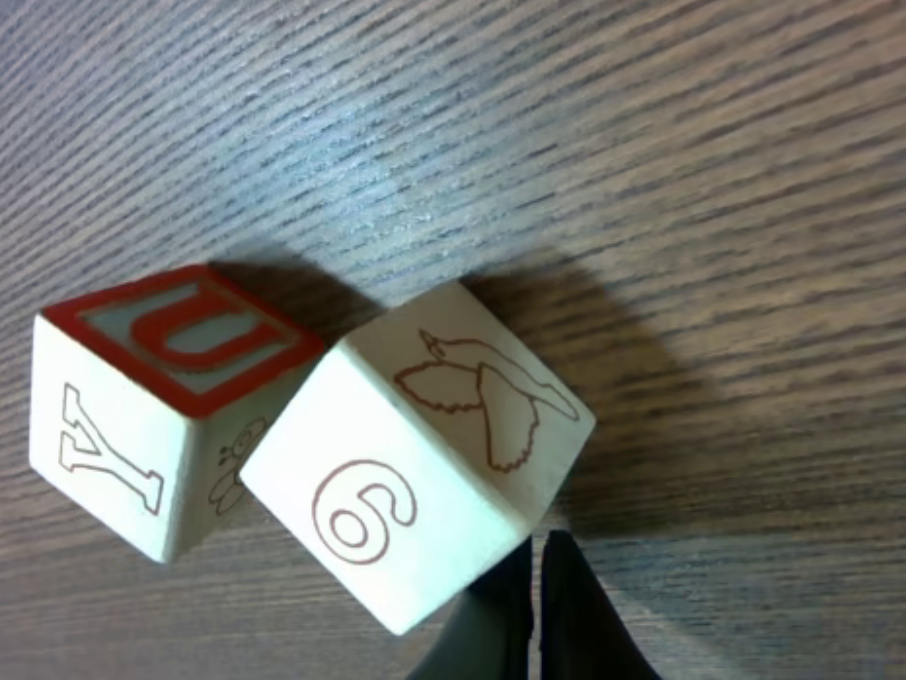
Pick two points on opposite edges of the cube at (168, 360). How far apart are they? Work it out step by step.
Real size: about 4.1 cm
Endpoints: (78, 501), (223, 277)
Size in pixels = sqrt((223 - 78)^2 + (501 - 277)^2) = 267 px
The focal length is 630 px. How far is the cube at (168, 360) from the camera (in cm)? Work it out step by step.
Depth = focal length * real size / size in pixels = 630 * 4.1 / 267 = 9.7 cm
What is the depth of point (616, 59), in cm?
7.8
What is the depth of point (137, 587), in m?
0.155
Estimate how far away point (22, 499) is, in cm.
16.1
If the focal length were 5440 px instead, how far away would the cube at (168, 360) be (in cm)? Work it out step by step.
Depth = focal length * real size / size in pixels = 5440 * 4.1 / 267 = 83.5 cm
